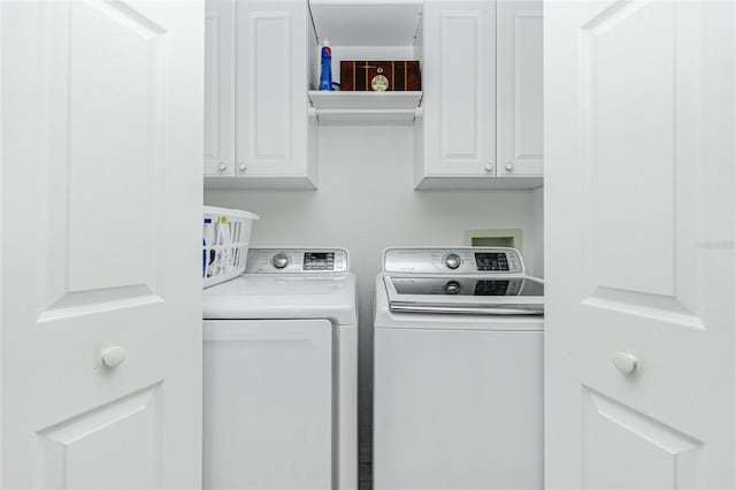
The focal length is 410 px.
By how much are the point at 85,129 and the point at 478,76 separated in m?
1.52

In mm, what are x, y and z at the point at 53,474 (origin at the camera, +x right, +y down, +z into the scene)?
(-502, 366, 656)

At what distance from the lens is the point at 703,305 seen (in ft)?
1.94

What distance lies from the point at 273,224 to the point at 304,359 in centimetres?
121

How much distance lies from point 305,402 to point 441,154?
45.9 inches

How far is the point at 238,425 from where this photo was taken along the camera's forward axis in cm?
105

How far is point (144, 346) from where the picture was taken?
0.80m

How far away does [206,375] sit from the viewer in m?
1.05

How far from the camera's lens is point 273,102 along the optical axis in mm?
1744

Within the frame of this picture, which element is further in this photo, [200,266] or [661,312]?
[200,266]

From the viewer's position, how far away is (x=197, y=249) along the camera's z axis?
37.3 inches

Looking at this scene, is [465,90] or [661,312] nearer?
[661,312]

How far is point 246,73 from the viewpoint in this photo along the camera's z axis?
1735 millimetres

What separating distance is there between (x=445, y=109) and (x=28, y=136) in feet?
4.88

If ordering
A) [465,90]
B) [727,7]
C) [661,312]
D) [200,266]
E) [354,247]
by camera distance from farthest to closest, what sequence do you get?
[354,247] > [465,90] > [200,266] > [661,312] > [727,7]

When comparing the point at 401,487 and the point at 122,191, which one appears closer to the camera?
the point at 122,191

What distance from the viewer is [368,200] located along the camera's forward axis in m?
2.14

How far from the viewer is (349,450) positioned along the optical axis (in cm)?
107

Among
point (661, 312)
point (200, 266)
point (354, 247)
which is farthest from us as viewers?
point (354, 247)

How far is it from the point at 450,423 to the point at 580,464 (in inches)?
12.6

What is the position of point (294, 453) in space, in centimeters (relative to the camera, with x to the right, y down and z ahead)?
(-19, 54, 105)

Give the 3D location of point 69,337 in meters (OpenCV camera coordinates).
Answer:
(-0.48, 0.15, 0.67)

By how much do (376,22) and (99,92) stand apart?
5.06 feet
